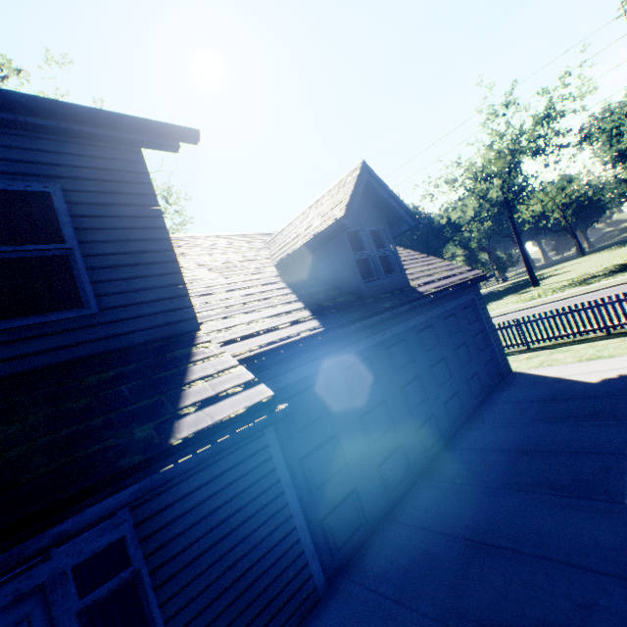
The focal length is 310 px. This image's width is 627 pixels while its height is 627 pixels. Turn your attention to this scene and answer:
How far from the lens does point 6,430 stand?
8.09 ft

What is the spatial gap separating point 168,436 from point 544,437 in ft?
22.8

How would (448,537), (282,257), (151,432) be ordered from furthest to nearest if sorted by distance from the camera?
(282,257)
(448,537)
(151,432)

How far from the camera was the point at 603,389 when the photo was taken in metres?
7.24

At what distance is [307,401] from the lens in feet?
16.8

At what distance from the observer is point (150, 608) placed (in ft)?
10.4

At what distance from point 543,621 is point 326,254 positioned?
6.66m

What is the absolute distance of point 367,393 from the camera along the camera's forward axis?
19.9 ft

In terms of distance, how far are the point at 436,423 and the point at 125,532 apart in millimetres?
6220

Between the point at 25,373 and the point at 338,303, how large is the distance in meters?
4.90

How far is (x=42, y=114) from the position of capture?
137 inches

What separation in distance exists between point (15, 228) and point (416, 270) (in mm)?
9333

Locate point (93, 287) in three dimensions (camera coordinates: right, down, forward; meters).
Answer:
(-2.54, -0.30, 3.62)

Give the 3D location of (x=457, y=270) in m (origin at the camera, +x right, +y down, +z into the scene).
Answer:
(4.96, -1.47, 10.84)

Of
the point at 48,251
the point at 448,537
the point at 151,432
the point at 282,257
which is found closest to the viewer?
the point at 151,432

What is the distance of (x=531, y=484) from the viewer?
503cm

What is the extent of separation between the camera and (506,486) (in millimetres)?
5195

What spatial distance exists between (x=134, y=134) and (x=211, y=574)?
18.1 ft

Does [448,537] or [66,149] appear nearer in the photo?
[66,149]

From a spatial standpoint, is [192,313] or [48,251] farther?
[192,313]

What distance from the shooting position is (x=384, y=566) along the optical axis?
4449 millimetres

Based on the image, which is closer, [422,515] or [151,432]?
[151,432]

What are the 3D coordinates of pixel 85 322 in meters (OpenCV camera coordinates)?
(-2.52, 0.10, 3.47)
